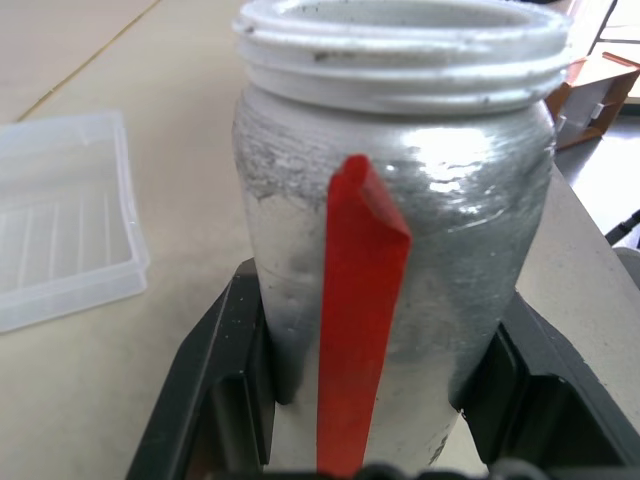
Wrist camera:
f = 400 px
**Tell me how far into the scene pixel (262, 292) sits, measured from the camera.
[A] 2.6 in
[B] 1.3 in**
A

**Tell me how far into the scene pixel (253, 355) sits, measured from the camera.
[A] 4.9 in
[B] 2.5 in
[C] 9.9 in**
B

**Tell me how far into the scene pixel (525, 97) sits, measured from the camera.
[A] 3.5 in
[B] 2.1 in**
B

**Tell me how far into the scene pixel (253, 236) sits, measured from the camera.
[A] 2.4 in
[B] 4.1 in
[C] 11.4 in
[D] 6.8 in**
A

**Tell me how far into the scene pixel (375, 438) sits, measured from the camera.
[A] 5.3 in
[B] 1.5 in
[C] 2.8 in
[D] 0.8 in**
C

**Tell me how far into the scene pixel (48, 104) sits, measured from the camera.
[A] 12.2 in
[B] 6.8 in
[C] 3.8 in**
A

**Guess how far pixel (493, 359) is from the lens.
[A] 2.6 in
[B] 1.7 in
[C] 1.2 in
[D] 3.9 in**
A

